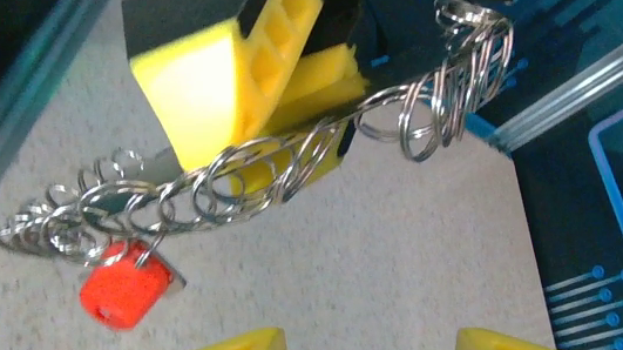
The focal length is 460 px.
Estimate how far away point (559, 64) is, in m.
0.811
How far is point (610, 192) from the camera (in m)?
0.738
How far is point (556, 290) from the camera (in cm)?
74.5
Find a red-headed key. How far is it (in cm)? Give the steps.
Position in the image: (126, 291)
Edges: (104, 264), (149, 309)
Span in the image = √((149 − 104)² + (309 − 264)²) = 64 px
Physical span ≈ 2.0 cm
Distance = focal length × physical span ÷ span in the image = 460 × 2.0 ÷ 64 = 14.4 cm
